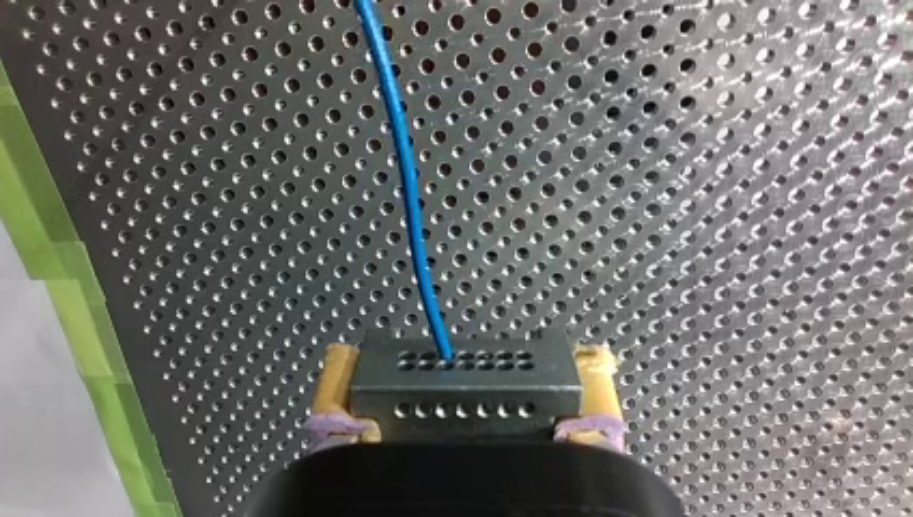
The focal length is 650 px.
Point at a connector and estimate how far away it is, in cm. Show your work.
Location: (464, 395)
Edge pixels: (349, 387), (577, 384)
Span in the image = √((577 - 349)² + (387 - 384)²) = 228 px
Actual span ≈ 3.9 cm
Depth = focal length · actual span / span in the image = 650 · 3.9 / 228 = 11.1 cm
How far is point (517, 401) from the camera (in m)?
0.111
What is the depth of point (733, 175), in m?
0.373
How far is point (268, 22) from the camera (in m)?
0.363
